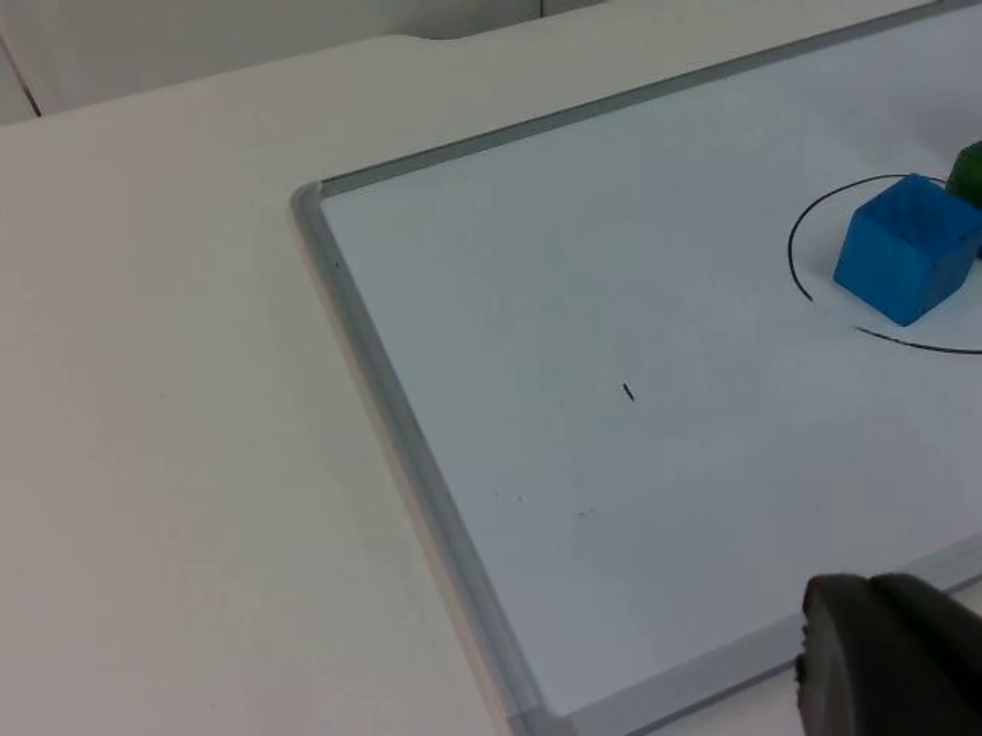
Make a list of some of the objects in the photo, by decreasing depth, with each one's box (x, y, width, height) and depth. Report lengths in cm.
blue cube: [835, 175, 147, 152], 47.8 cm
whiteboard: [313, 8, 669, 726], 47.1 cm

